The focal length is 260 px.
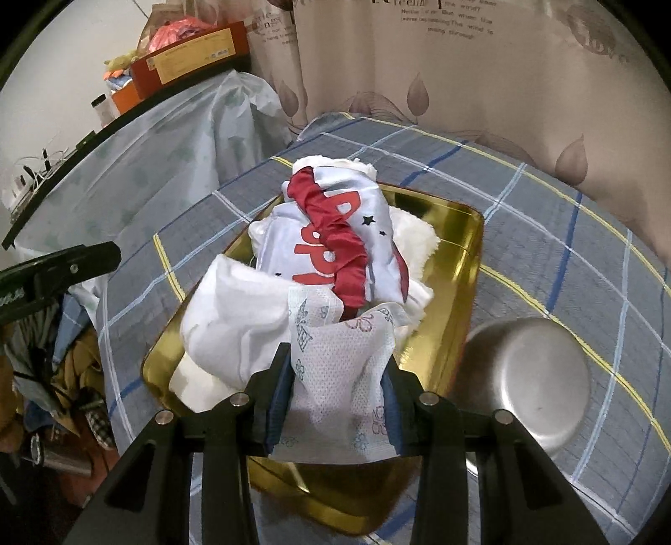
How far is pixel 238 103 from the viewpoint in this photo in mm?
589

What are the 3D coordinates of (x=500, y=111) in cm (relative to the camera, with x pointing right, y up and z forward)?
(25.5, 26.7, 26.9)

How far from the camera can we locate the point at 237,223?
28.4cm

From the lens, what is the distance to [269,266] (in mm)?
150

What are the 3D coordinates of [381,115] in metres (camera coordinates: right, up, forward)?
(0.099, 0.354, 0.450)

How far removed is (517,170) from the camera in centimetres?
28.5

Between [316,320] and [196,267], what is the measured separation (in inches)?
7.93

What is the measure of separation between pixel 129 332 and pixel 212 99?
685mm

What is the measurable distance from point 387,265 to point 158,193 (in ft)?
2.469

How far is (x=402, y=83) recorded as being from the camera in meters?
0.361

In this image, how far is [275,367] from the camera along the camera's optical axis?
9.6cm

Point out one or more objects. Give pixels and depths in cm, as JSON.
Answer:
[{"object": "folded white cloth", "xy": [235, 310], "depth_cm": 13.4}, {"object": "gold tray", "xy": [457, 268], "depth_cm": 20.5}, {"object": "white printed pouch", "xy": [340, 356], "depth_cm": 9.9}, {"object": "upturned steel bowl", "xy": [524, 377], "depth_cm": 11.2}]

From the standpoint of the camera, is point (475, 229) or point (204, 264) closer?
point (475, 229)

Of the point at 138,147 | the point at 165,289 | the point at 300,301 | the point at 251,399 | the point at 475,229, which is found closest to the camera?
the point at 251,399

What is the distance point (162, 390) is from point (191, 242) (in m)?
0.194

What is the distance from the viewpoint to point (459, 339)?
12.7cm

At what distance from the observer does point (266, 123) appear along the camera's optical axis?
67.8 centimetres

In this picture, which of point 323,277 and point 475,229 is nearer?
point 323,277
